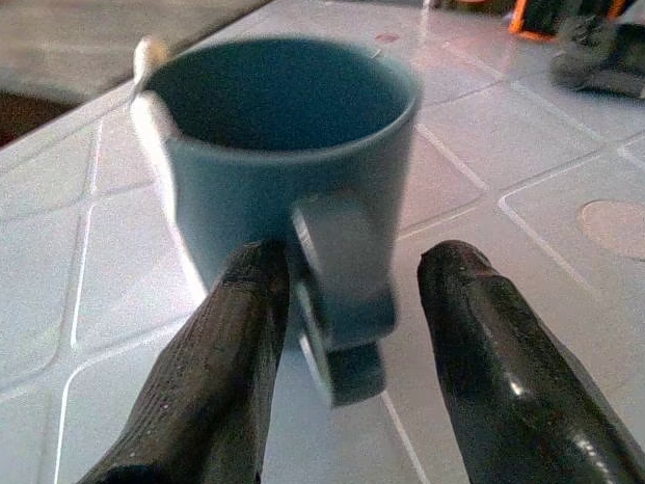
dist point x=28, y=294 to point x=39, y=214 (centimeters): 6.1
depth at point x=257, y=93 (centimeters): 15.5
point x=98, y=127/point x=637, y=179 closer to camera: point x=637, y=179
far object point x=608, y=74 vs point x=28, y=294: point x=608, y=74
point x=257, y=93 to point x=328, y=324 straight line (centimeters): 10.5
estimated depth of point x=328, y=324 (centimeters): 8.2
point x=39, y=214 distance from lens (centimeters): 22.8
